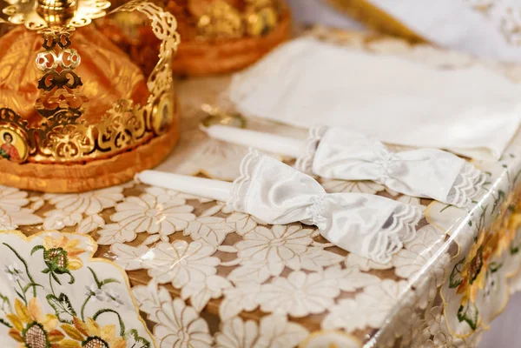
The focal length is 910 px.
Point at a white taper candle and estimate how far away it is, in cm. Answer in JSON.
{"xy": [257, 140], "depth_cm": 96.8}
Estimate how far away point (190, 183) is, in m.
0.901
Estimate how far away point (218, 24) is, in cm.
112.0
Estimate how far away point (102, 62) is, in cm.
89.7
